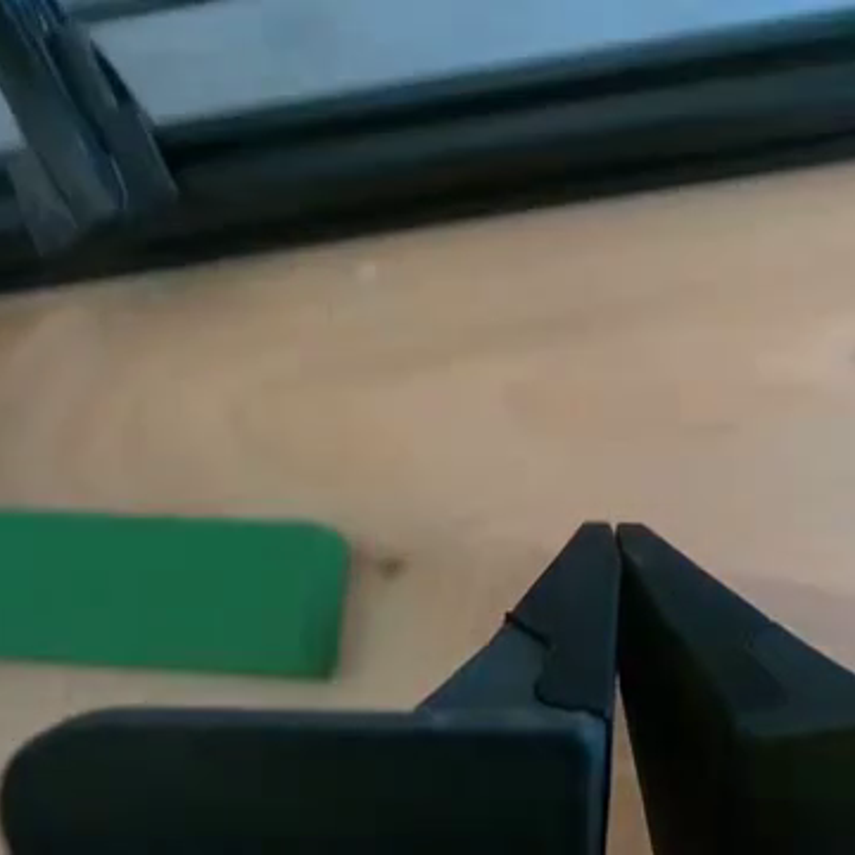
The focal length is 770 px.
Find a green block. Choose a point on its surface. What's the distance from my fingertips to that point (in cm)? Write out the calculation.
Where the fingertips would meet: at (605, 568), depth ≈ 11.0 cm
Green block: at (91, 590), depth ≈ 12.6 cm
Forward = object depth − fingertip depth = 12.6 − 11.0 = 1.6 cm
Right of the fingertips ≈ -8.3 cm
Down from the fingertips ≈ 0.7 cm
Straight-line distance = √(forward² + right² + down²) = √(1.6² + (-8.3)² + 0.7²) = 8.5 cm
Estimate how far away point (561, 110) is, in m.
0.154
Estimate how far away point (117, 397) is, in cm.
14.8
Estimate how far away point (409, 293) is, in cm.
15.4
